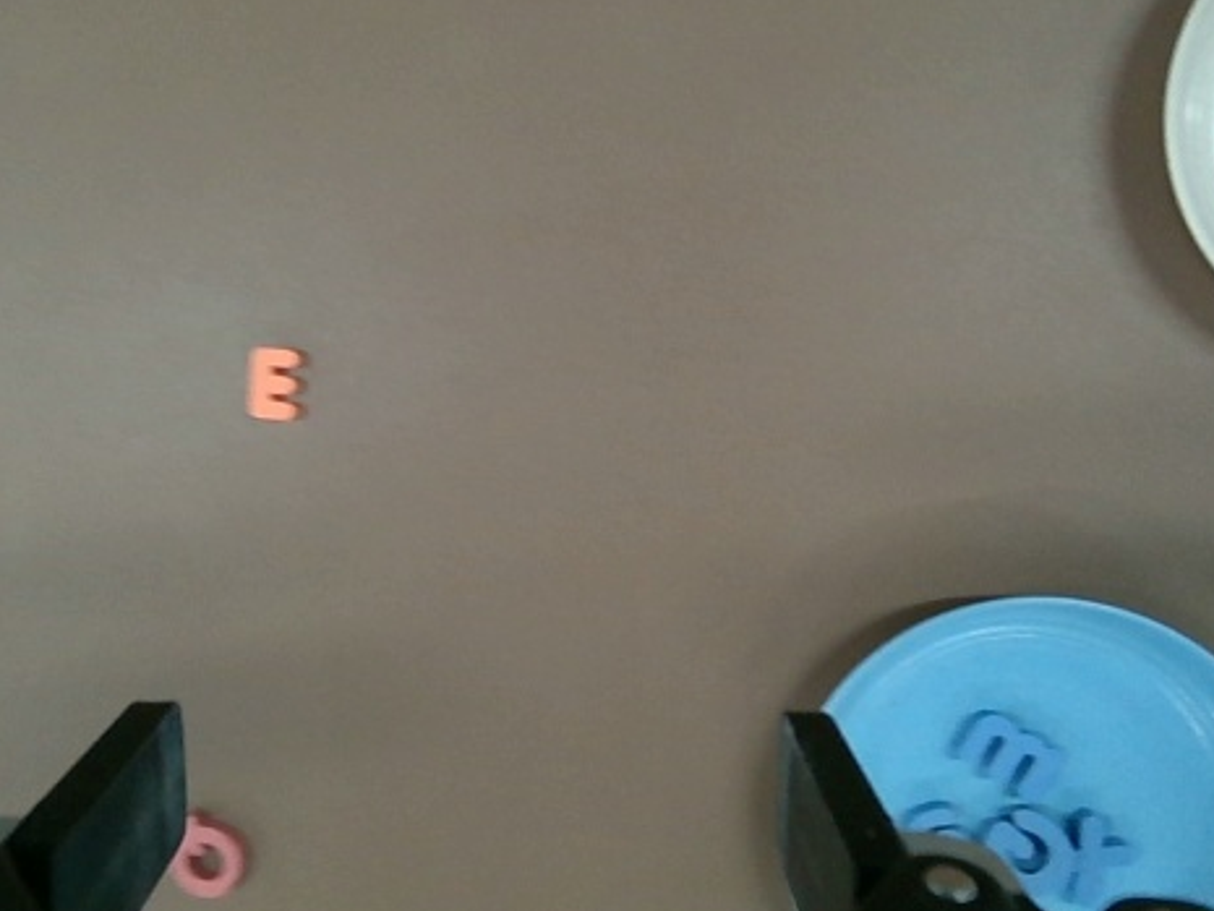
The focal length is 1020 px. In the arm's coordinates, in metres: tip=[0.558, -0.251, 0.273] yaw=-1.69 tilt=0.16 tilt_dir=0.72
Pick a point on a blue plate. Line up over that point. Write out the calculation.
Blue plate: at (1197, 711)
Spot straight below the gripper: (602, 531)
Gap right in the image ≈ 0.235 m
Gap up in the image ≈ -0.072 m
Image right, in the arm's axes = (cos(yaw), sin(yaw)) = (cos(-1.69), sin(-1.69)) = (-0.119, -0.993)
Image up, in the arm's axes = (-sin(yaw), cos(yaw)) = (0.993, -0.119)
Move = gap right × image right + gap up × image up = 0.235 × (-0.119, -0.993) + (-0.072) × (0.993, -0.119) = (-0.099, -0.225) m
Goal = tip + move = (0.558, -0.251) + (-0.099, -0.225) = (0.459, -0.476) m
Distance to move = √((-0.099)² + (-0.225)²) = 0.246 m
Already lined up (within 0.02 m)? 0.246 ≥ 0.02, so no
